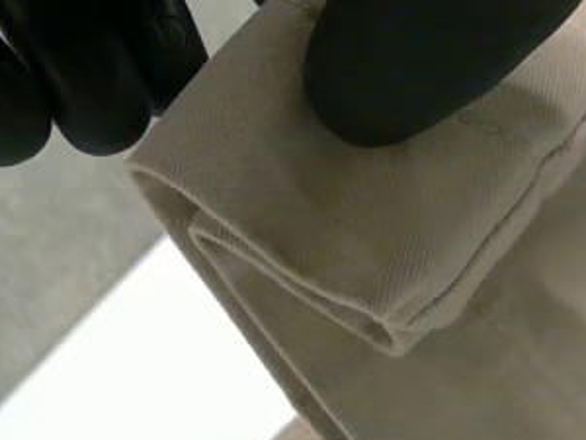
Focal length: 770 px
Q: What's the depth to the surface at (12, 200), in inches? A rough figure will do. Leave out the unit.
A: 25
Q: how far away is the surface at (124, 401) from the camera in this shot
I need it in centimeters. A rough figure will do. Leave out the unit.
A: 55
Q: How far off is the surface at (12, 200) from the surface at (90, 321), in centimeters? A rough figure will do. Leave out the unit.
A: 13
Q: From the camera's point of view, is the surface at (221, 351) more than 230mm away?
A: yes
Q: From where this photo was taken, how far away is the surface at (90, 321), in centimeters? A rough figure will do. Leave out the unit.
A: 66
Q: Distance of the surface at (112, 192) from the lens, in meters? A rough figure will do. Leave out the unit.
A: 0.68
